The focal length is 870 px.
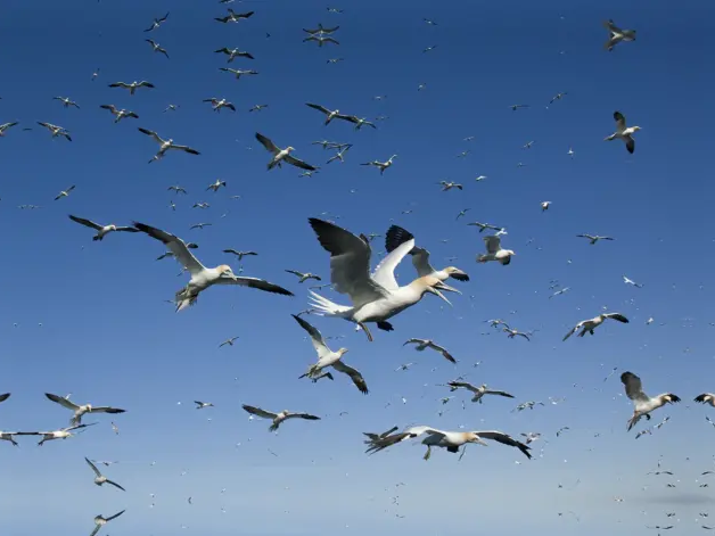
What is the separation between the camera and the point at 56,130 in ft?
123

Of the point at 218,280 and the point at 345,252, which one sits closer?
the point at 345,252

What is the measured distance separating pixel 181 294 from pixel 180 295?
0.04 meters

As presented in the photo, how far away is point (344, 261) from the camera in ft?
61.8

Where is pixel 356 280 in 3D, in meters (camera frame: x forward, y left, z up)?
(19.28, 0.01, -0.28)

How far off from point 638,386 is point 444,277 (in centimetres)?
1223

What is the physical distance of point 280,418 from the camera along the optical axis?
33.8 meters

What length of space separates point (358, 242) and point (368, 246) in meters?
0.24

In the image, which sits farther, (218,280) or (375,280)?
(218,280)

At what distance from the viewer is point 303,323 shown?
98.3ft

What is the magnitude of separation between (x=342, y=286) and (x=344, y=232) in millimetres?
1812

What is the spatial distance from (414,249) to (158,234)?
9886mm

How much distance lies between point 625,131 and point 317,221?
69.3 feet

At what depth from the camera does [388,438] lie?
60.7 feet

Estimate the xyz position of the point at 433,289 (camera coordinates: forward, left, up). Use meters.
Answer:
(19.97, -1.73, -0.50)

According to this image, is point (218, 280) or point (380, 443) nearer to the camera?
point (380, 443)

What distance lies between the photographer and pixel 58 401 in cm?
3466

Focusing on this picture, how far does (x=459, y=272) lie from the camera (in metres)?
23.0

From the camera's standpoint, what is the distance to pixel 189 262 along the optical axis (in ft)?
77.3

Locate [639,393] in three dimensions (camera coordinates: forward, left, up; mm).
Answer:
(30000, -9700, -4311)

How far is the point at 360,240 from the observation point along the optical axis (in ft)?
60.0
